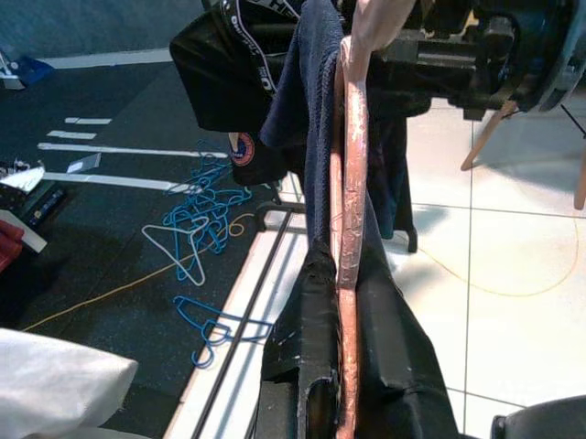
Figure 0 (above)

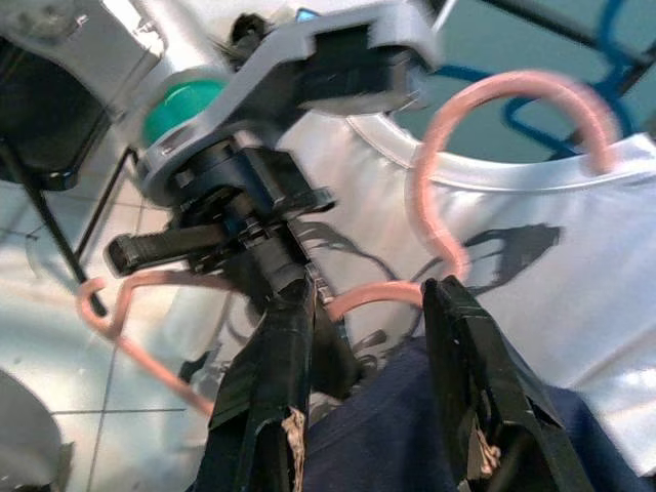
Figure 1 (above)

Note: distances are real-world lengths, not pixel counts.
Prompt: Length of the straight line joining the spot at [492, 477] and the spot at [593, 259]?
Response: About 10.0 inches, straight-line.

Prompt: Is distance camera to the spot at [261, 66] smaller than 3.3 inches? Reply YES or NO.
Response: NO.

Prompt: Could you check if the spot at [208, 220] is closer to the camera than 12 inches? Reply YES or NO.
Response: YES.

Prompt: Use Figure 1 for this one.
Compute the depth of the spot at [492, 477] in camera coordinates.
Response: Depth: 2.6 inches.

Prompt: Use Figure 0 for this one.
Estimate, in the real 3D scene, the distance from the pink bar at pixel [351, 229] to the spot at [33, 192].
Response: Around 64.1 inches, point to point.

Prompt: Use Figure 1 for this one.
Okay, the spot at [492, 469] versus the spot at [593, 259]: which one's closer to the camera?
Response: The spot at [492, 469], I think.

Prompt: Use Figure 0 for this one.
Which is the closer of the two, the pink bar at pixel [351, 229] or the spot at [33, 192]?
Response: The pink bar at pixel [351, 229] sits closer.

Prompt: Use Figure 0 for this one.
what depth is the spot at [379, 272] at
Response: It's 3.1 inches away.

